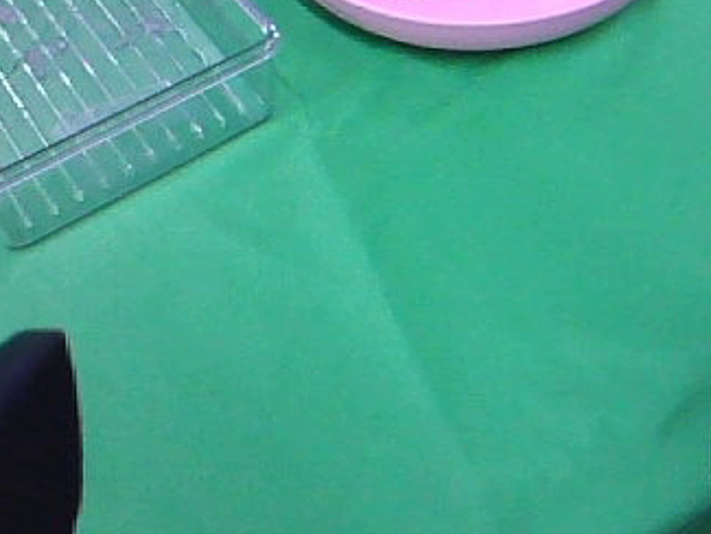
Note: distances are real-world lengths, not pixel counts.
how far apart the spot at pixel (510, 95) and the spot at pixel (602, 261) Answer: 9.1 cm
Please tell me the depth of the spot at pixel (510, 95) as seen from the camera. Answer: 46.5 cm
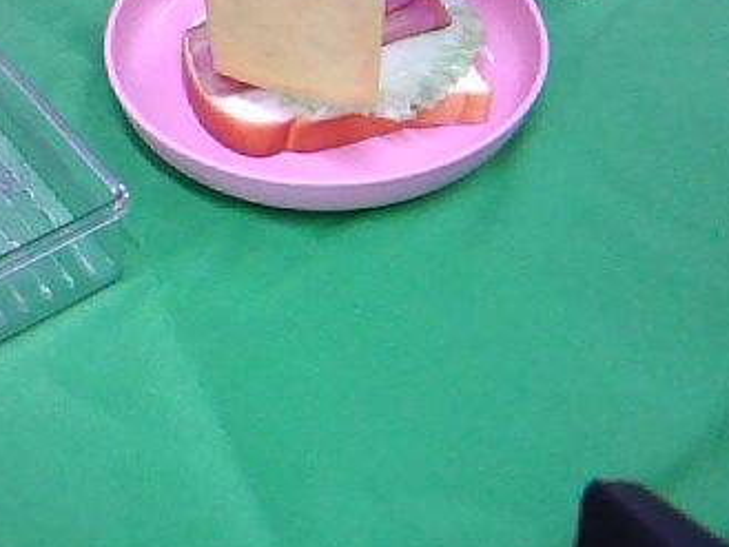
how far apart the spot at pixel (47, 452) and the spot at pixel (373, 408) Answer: 12.5 cm
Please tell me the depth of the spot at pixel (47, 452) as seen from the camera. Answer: 40.2 cm
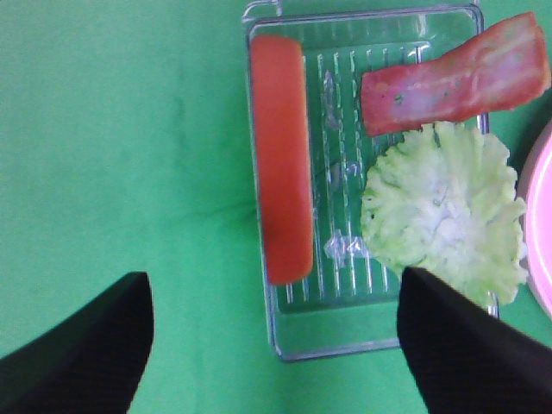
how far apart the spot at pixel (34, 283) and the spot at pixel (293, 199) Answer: 20.6 cm
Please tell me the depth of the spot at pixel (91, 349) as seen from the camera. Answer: 8.3 cm
